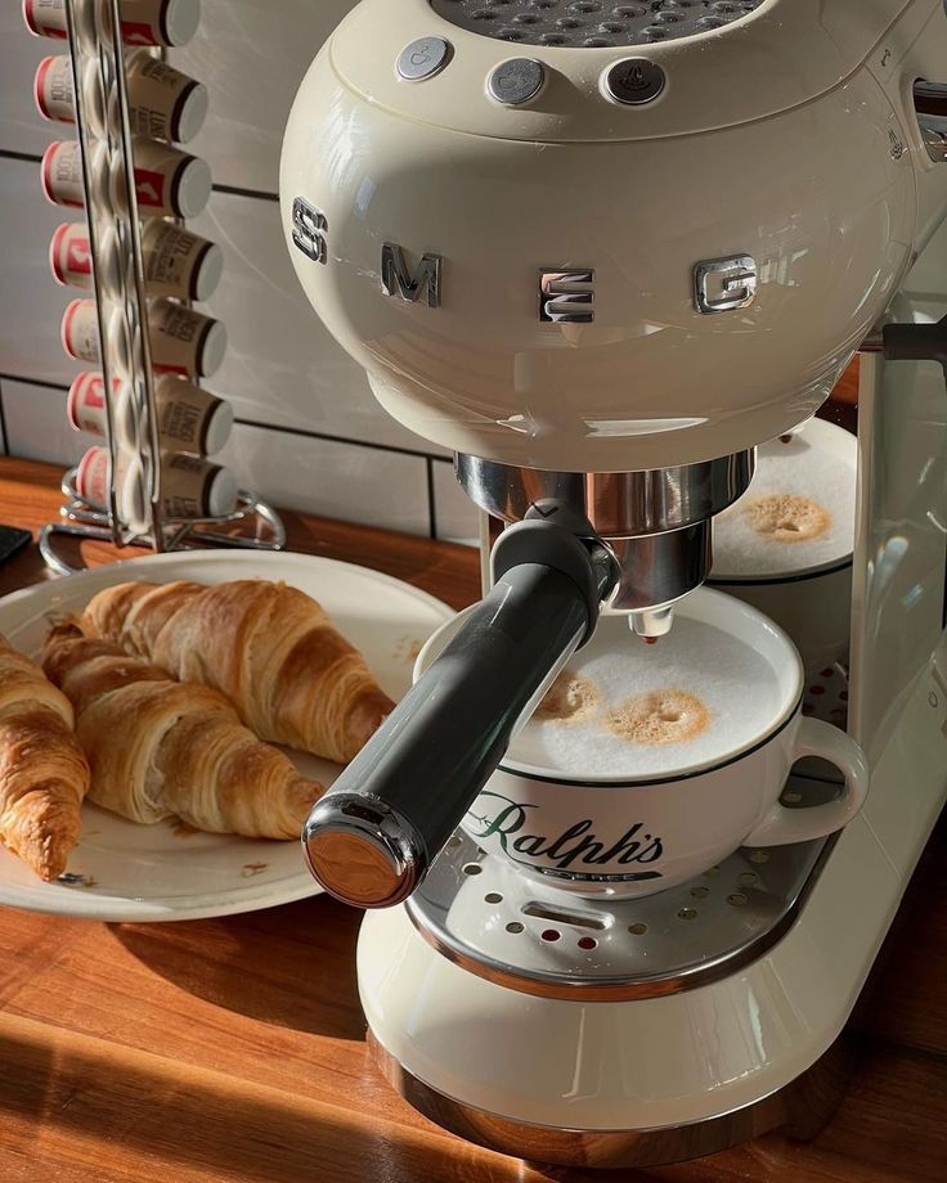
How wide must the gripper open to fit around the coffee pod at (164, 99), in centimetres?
about 3.9 cm

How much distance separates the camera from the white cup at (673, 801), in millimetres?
about 658 mm

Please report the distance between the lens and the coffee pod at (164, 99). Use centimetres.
about 92.8 cm

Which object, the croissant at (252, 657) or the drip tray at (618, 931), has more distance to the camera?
the croissant

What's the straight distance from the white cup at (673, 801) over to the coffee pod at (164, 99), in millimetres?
about 401 mm

